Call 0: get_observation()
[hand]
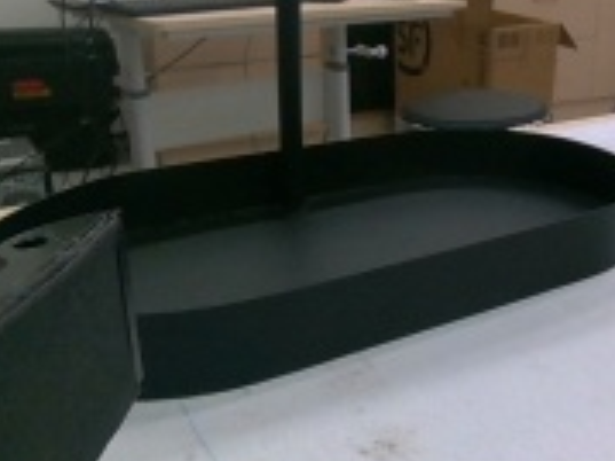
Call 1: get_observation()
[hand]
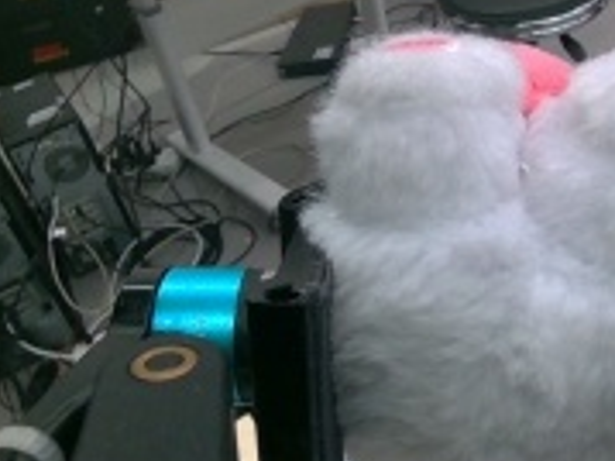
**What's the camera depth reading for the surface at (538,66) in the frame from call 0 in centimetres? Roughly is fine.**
232 cm

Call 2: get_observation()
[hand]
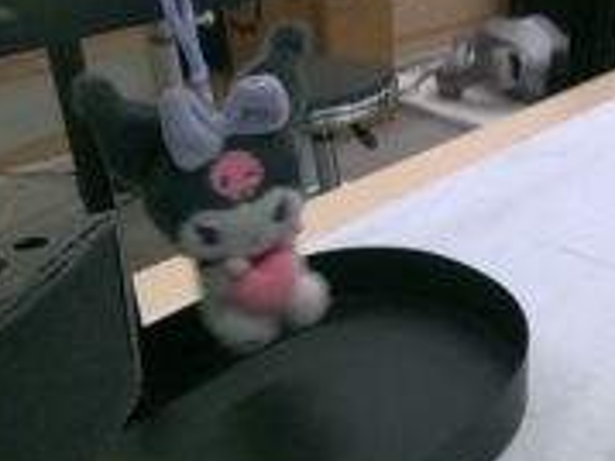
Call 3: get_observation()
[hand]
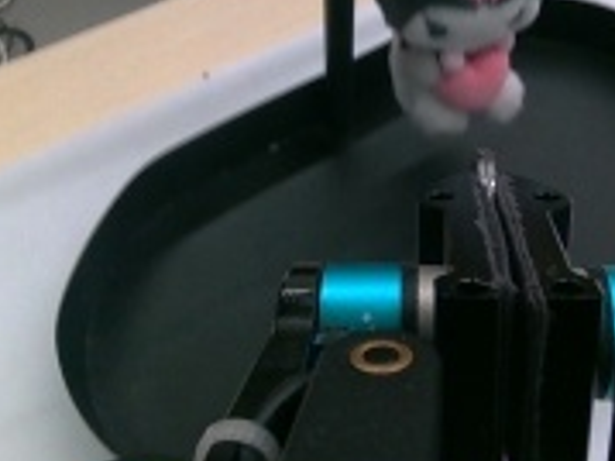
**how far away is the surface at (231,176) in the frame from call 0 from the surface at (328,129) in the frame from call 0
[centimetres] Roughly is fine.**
175 cm

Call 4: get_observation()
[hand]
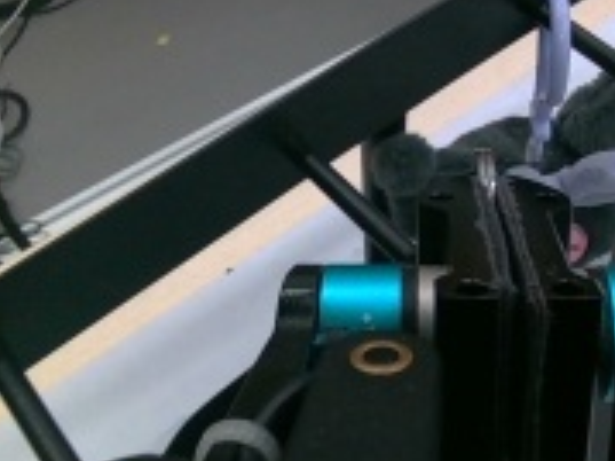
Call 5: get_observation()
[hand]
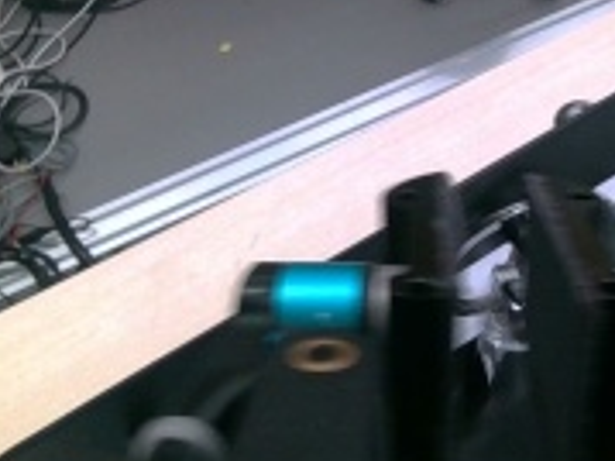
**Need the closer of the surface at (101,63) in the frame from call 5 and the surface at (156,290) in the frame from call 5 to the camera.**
The surface at (156,290) in the frame from call 5

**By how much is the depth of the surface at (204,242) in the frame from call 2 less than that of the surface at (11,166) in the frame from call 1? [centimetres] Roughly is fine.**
122 cm

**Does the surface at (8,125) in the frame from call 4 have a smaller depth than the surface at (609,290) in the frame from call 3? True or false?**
False

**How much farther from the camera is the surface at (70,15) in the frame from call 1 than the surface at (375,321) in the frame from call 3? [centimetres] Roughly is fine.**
247 cm

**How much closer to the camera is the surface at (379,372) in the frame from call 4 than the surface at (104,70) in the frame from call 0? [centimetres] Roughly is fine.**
261 cm

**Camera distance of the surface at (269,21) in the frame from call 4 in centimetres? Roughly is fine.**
136 cm

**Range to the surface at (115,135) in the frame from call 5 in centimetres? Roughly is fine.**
126 cm

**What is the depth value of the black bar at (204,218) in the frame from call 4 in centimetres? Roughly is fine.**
15 cm

